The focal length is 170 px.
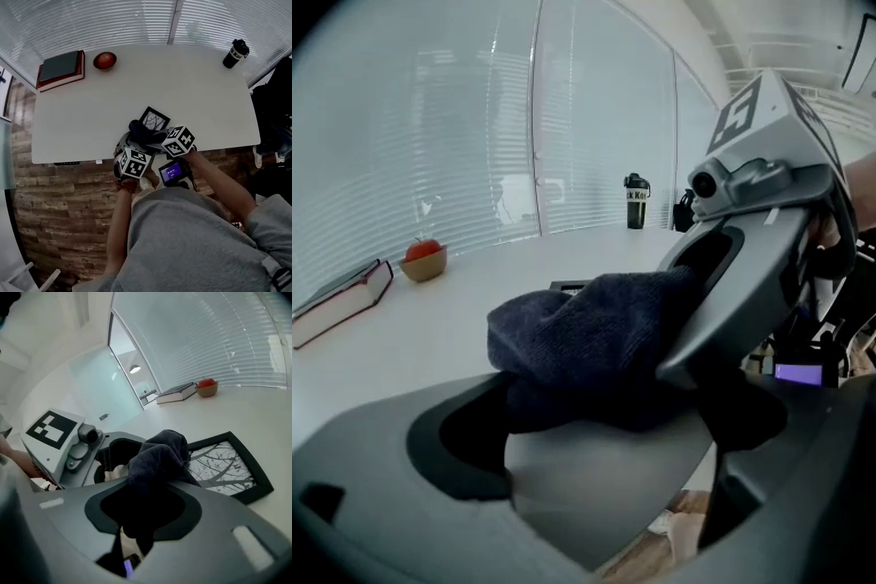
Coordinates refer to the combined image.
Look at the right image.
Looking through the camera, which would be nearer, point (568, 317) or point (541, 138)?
point (568, 317)

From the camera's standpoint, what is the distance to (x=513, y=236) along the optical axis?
0.599m

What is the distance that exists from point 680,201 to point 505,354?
152.9cm

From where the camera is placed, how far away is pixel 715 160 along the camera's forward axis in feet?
0.290

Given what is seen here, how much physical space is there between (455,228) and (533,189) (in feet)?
0.985

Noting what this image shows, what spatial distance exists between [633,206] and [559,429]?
696mm

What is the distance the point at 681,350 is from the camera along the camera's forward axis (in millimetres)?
70

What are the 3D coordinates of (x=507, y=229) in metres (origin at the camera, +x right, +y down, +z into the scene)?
(-0.279, -0.220, 0.579)

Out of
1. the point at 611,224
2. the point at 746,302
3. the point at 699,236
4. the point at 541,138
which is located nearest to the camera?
the point at 746,302

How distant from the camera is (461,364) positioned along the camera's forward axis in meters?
0.133

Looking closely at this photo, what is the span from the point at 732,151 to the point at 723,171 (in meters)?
0.018

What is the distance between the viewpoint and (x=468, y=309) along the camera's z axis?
0.208 metres

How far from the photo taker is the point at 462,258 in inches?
17.48

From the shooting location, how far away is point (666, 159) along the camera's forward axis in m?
0.909

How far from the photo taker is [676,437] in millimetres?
72

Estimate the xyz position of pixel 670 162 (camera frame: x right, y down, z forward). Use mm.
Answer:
(583, -919, 939)

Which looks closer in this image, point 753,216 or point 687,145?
point 753,216
